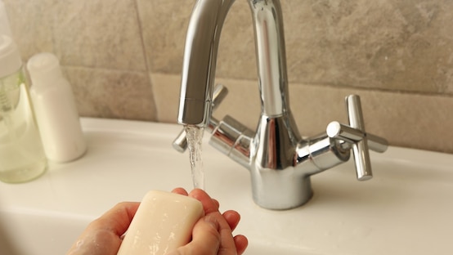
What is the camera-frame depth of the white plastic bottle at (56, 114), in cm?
82.0
